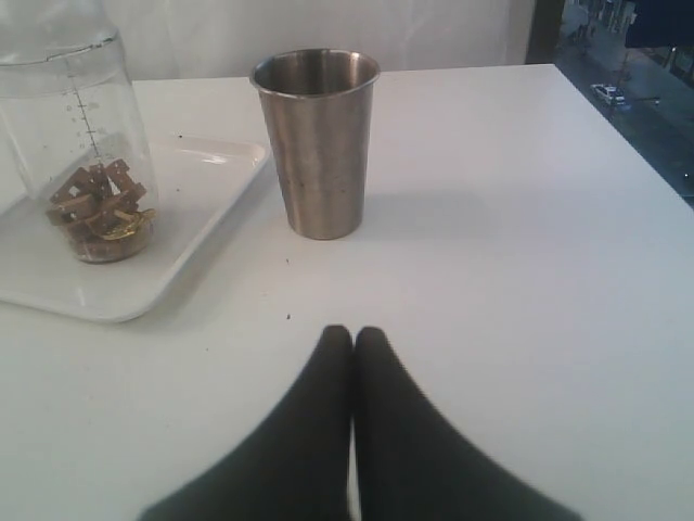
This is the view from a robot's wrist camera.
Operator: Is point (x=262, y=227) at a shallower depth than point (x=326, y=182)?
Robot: No
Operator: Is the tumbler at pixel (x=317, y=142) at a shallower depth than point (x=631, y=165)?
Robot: Yes
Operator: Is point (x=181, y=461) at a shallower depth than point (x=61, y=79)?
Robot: Yes
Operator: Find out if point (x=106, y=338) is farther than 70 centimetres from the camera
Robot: No
